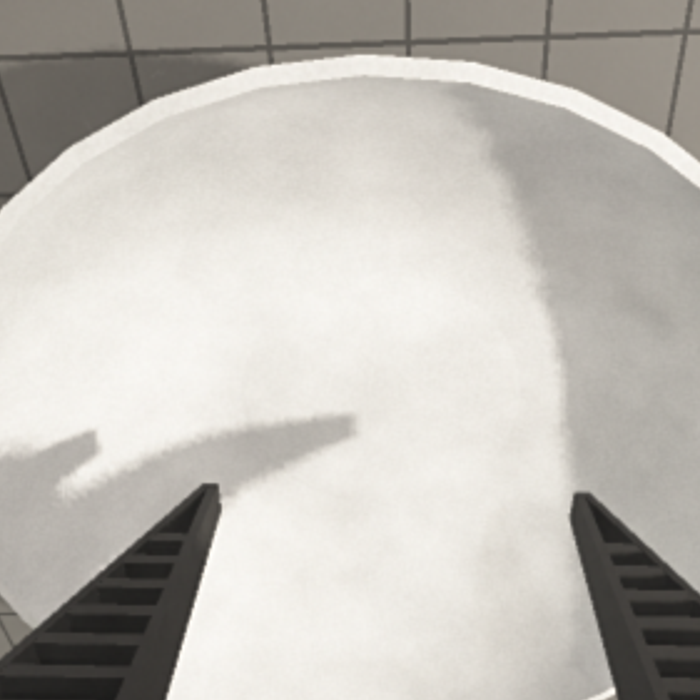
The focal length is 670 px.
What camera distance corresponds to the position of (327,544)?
0.218 metres

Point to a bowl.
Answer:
(377,387)

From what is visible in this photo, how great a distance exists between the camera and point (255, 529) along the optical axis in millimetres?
213

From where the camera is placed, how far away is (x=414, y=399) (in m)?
0.191

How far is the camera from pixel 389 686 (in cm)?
21.1

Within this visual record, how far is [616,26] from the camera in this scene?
142mm
